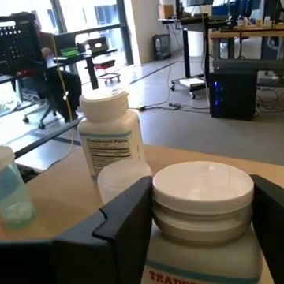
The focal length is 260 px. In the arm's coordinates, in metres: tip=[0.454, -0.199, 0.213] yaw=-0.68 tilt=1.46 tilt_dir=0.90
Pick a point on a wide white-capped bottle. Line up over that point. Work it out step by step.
Wide white-capped bottle: at (200, 213)
Going straight down, the gripper lands at: (204, 185)
Gap right in the image ~ -0.003 m
Gap up in the image ~ -0.025 m
Image right, in the arm's axes = (cos(yaw), sin(yaw)) = (cos(-0.68), sin(-0.68)) = (0.778, -0.629)
Image up, in the arm's axes = (-sin(yaw), cos(yaw)) = (0.629, 0.778)
Move = gap right * image right + gap up * image up = -0.003 * (0.778, -0.629) + (-0.025) * (0.629, 0.778) = (-0.018, -0.018) m
Goal = tip + move = (0.454, -0.199) + (-0.018, -0.018) = (0.436, -0.217) m
Distance to move = sqrt((-0.018)**2 + (-0.018)**2) = 0.025 m
Lined up to begin with (within 0.02 m)? 0.025 >= 0.02, so no
